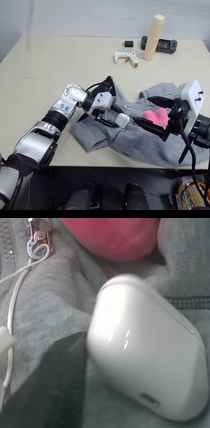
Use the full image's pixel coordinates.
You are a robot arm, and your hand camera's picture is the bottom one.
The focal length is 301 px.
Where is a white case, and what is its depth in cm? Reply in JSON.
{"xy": [148, 346], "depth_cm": 9.4}
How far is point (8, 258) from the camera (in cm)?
14.0
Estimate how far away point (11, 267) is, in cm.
13.7
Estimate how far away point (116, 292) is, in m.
0.10
